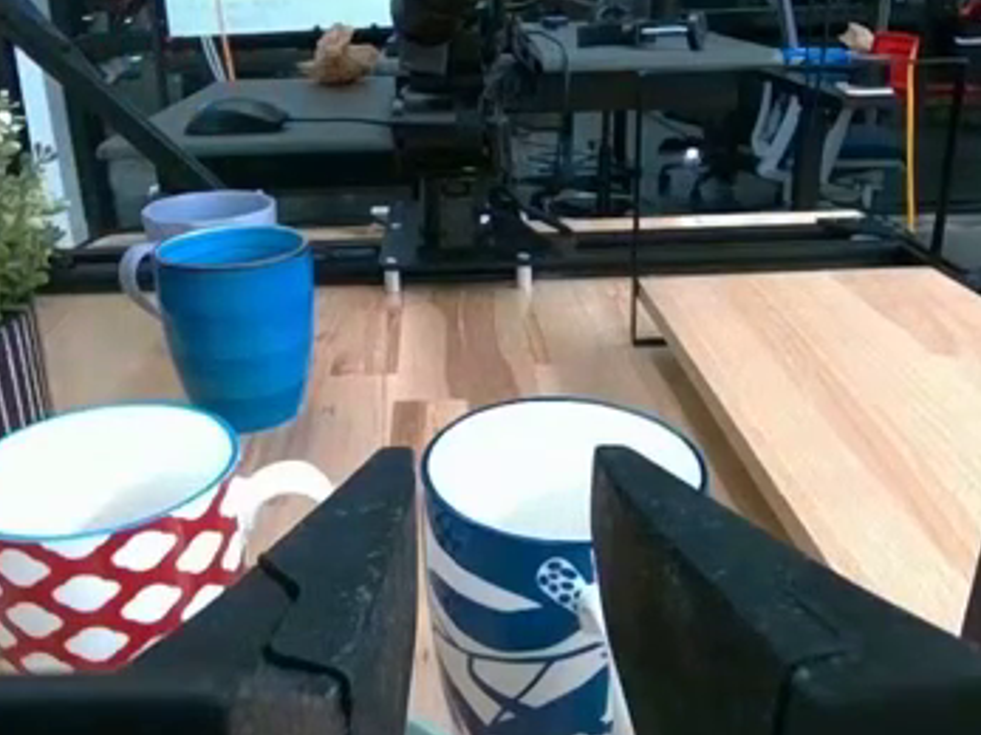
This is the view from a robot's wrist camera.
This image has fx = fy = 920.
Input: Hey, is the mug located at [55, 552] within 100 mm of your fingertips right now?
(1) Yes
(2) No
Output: 2
